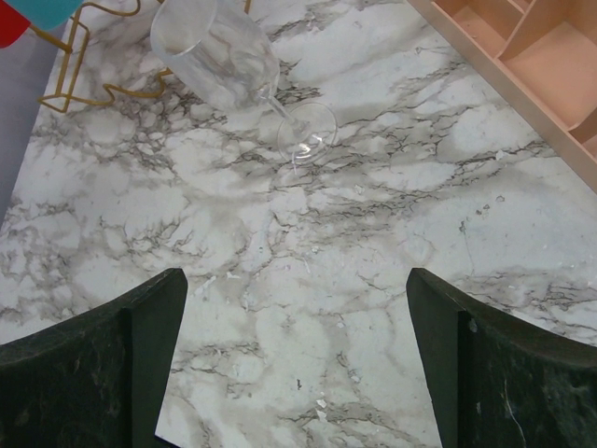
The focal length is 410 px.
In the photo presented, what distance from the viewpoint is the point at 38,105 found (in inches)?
29.10

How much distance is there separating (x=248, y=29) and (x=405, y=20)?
19.4 cm

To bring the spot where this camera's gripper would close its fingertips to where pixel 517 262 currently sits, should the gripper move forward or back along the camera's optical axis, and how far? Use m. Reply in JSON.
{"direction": "forward", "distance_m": 0.148}

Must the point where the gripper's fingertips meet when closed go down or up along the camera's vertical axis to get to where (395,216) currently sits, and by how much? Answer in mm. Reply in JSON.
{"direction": "up", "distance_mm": 27}

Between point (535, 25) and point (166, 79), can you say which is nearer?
point (535, 25)

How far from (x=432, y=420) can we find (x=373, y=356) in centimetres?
6.4

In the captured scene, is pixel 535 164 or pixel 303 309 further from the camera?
pixel 303 309

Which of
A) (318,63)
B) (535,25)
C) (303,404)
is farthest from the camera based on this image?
(318,63)

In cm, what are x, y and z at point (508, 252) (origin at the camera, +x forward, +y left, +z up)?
(30.2, -16.0, -2.2)

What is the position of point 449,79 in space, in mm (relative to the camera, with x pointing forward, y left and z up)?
(359, -135, 129)

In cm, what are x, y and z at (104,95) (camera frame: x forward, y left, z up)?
(61.6, 29.1, 19.3)

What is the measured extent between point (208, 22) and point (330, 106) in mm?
168

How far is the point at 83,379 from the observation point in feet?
0.277

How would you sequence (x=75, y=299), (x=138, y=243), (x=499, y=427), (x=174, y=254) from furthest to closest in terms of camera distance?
(x=75, y=299), (x=138, y=243), (x=174, y=254), (x=499, y=427)

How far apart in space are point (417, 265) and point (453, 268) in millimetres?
29

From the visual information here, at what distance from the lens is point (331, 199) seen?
0.387 metres

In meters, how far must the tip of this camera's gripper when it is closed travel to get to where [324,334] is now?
0.224

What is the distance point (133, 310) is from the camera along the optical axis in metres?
0.107

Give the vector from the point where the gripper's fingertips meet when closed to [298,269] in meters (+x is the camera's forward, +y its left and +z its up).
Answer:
(0.237, 0.000, -0.023)

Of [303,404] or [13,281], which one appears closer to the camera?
[303,404]

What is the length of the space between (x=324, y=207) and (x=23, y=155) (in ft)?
2.043

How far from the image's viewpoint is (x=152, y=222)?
1.635 ft

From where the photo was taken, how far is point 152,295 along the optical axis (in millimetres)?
120

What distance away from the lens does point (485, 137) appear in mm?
330

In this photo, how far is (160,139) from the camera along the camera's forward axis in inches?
20.80

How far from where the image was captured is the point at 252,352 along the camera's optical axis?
0.388 meters

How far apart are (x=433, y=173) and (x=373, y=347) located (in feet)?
0.513
